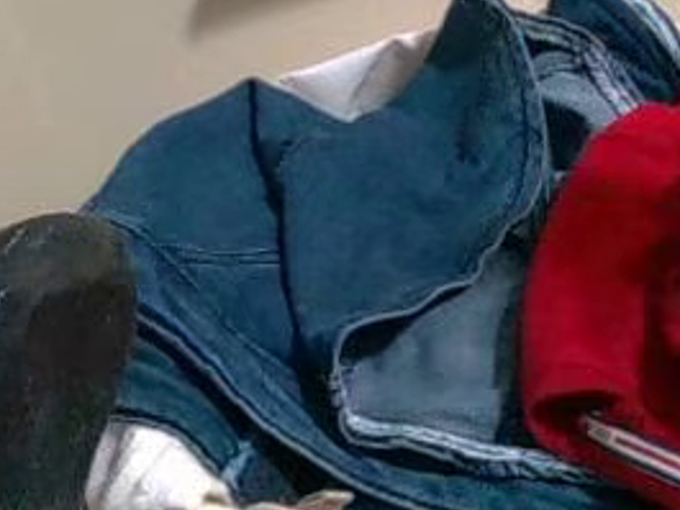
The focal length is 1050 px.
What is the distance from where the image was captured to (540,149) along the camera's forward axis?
0.43 m

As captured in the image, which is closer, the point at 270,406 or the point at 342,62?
the point at 270,406

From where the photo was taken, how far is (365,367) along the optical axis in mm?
369

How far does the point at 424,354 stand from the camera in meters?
0.37

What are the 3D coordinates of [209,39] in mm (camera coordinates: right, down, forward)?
(-72, -120, 574)

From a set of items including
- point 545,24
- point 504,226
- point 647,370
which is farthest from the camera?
point 545,24

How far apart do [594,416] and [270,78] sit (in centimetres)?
32.4

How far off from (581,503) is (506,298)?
0.08 m

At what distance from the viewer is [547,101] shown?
45.2cm

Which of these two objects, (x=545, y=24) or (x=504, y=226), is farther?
(x=545, y=24)

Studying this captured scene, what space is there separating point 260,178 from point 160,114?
6.48 inches

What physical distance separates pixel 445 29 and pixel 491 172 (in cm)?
10.4

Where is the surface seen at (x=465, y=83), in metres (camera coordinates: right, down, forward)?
(0.057, -0.078, 0.469)

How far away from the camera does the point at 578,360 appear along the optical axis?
344 millimetres

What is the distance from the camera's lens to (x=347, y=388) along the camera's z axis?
364 mm

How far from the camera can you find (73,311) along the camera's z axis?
84 mm

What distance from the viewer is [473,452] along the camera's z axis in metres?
0.34

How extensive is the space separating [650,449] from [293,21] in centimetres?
34.0

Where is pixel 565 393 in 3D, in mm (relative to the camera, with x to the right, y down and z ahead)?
(72, 44, 340)

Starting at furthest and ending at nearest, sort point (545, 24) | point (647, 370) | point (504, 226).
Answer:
1. point (545, 24)
2. point (504, 226)
3. point (647, 370)

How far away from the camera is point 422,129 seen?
1.524 ft

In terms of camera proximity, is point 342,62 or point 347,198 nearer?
point 347,198

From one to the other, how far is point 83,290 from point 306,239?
1.076 ft
